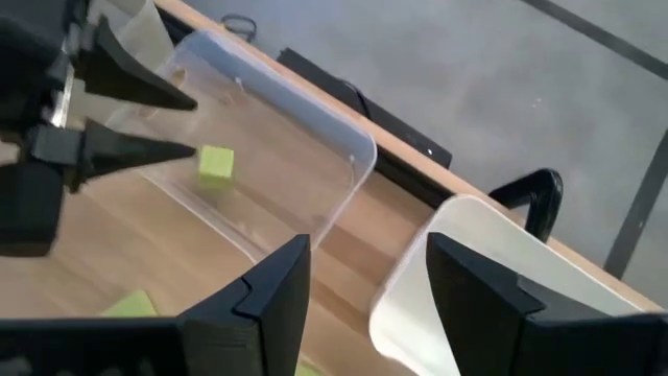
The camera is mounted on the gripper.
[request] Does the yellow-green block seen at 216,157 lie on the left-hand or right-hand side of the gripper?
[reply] Left
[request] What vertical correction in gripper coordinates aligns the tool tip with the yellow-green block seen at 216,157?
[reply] 3.1 centimeters down
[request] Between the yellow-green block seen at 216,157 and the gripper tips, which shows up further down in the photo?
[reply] The gripper tips
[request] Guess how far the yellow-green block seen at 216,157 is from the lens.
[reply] About 32.6 centimeters
